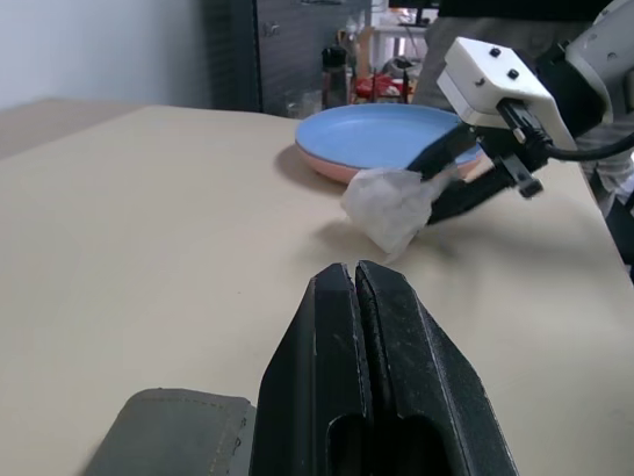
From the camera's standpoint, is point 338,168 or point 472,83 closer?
point 472,83

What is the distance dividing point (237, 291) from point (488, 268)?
164mm

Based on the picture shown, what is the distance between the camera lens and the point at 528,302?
27.6 cm

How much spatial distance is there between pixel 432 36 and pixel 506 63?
0.667 metres

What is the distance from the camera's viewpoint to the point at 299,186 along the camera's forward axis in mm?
425

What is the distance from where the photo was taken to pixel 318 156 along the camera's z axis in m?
0.417

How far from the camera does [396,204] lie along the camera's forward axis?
31.2 centimetres

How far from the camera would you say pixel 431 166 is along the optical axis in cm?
33.0

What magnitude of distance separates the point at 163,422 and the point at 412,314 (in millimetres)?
130

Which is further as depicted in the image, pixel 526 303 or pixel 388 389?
pixel 526 303

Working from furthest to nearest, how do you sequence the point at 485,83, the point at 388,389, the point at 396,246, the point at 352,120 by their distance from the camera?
the point at 352,120 → the point at 396,246 → the point at 485,83 → the point at 388,389

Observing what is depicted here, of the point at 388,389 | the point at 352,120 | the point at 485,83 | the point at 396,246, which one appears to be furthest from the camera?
the point at 352,120

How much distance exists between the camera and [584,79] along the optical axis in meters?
0.272

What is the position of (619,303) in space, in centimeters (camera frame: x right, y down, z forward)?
(18.3, 4.0, 27.7)

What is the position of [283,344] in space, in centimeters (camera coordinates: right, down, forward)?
(-0.5, 1.7, 7.4)

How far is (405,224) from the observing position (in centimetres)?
31.1

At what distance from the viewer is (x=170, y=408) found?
171mm

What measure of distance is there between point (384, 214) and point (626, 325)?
0.154m

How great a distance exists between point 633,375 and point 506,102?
152mm

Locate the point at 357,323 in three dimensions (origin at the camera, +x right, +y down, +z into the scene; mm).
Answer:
(6, 13, 73)

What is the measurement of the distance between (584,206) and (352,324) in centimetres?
39.4

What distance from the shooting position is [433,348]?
68 millimetres
